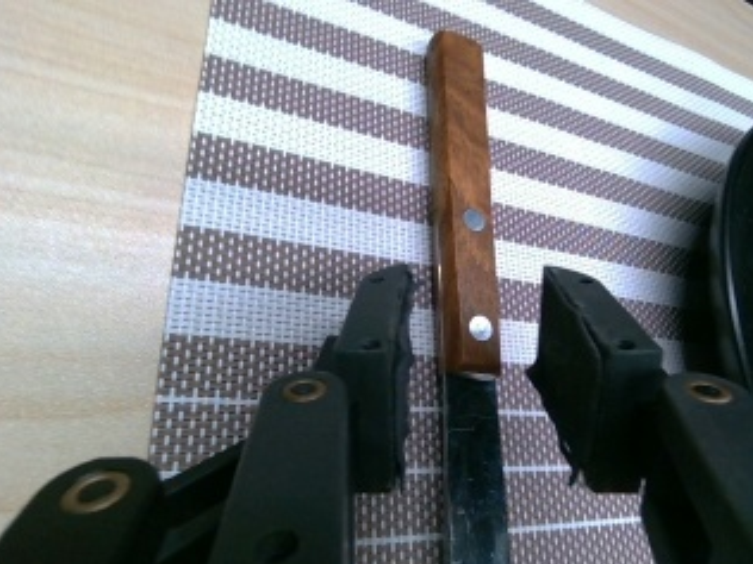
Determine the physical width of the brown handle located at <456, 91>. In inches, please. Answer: 0.6 in, roughly.
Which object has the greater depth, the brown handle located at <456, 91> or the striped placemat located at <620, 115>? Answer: The striped placemat is further.
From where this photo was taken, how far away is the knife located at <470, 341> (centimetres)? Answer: About 10.7 cm from the camera.
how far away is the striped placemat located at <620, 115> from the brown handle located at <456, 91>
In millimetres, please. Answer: Approximately 79 mm.
